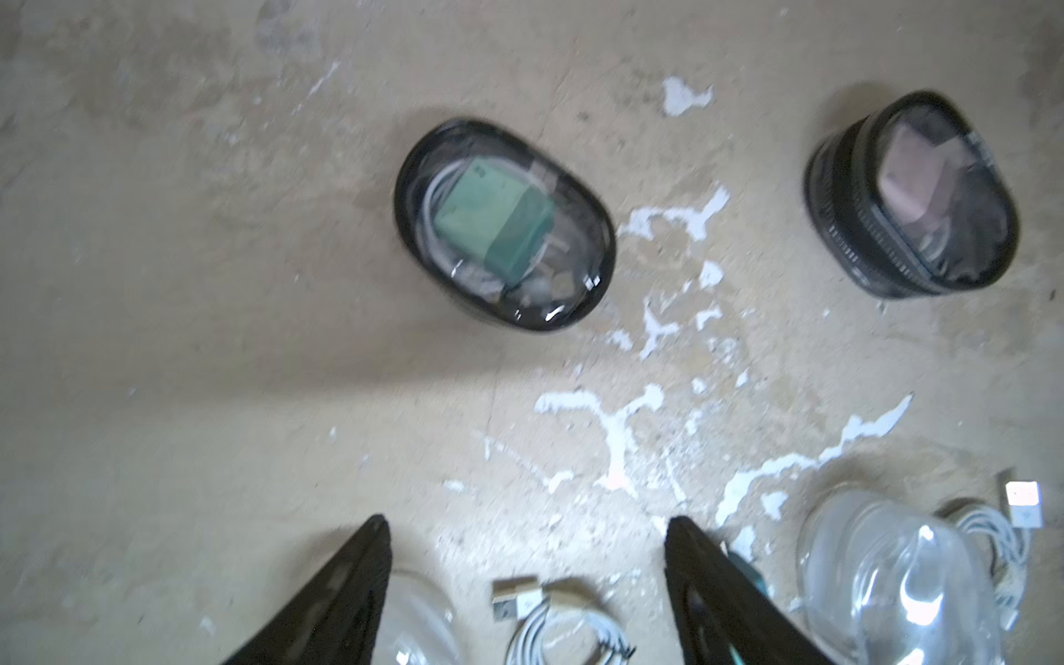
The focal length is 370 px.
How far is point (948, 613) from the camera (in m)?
0.192
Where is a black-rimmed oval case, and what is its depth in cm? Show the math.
Location: (504, 225)
Endpoints: (405, 161), (602, 294)
Size in the image = √((602 - 405)² + (294 - 161)²) = 238 px
True size ≈ 10.2 cm
Depth = focal length × true size / size in the image = 370 × 10.2 / 238 = 15.9 cm
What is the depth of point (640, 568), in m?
0.205
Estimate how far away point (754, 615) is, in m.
0.064
